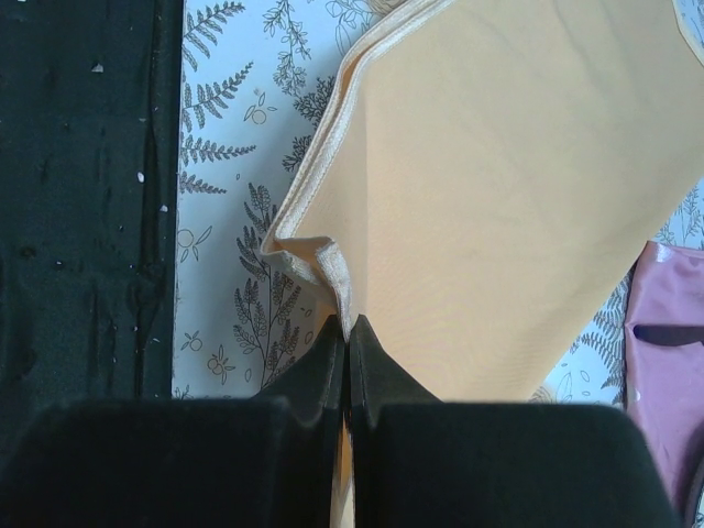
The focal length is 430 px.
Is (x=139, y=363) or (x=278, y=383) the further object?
(x=139, y=363)

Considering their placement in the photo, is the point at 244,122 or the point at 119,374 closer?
the point at 119,374

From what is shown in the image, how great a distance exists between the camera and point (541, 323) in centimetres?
29.4

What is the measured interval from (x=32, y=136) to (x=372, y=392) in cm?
19.2

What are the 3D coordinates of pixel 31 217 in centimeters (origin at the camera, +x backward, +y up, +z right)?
(-18.4, 2.2, -13.8)

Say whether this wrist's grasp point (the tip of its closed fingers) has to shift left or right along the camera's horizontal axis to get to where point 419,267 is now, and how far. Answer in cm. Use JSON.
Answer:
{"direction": "right", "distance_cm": 4.2}

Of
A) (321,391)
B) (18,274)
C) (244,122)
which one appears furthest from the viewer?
(244,122)

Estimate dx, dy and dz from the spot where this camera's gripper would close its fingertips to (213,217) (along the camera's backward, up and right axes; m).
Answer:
(-0.065, 0.045, -0.067)

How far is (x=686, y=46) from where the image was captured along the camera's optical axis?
36.9 centimetres

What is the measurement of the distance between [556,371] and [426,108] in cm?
20.6

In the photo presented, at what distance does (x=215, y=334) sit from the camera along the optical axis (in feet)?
0.703

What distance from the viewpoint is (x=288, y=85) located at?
22.9cm

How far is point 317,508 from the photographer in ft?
0.202

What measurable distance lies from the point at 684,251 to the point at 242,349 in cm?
36.1

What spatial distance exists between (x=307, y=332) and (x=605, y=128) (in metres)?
0.276

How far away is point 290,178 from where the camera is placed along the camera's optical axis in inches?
9.05

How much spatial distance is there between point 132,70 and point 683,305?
1.413ft

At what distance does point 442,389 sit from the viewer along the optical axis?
0.863 ft

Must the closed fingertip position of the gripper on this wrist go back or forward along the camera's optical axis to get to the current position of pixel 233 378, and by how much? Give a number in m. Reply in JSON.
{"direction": "forward", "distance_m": 0.069}

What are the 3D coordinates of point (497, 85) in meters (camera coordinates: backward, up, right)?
(-0.283, 0.121, 0.096)

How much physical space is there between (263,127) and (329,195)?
0.049 metres

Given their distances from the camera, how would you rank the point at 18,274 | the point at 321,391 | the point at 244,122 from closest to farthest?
the point at 321,391
the point at 18,274
the point at 244,122

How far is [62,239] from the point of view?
0.189 m

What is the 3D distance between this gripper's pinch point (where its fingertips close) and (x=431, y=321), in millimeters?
124

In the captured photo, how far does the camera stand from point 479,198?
0.277 metres

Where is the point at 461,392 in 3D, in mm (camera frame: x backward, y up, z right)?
(-268, -77, 68)
